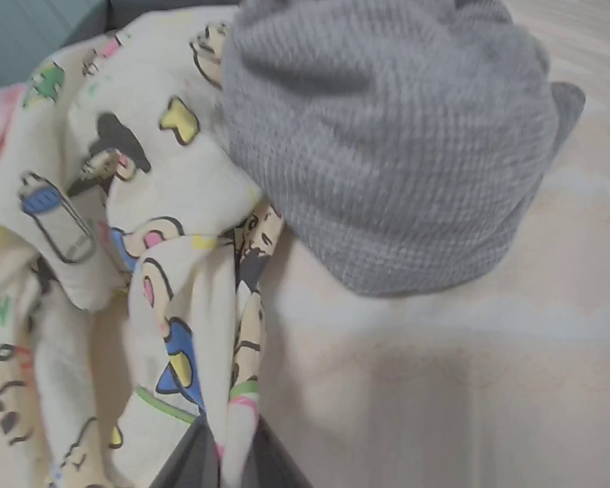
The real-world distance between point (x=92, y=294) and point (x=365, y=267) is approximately 0.10 m.
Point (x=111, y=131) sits 0.09 m from the camera.
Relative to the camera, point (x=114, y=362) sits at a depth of 0.10 m.
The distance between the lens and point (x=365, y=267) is 0.10 m.
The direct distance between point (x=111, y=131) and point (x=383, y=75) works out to 0.10 m.
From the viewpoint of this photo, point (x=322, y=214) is 0.09 m away.
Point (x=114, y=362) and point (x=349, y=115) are 0.13 m apart.
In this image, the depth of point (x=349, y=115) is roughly 0.08 m.
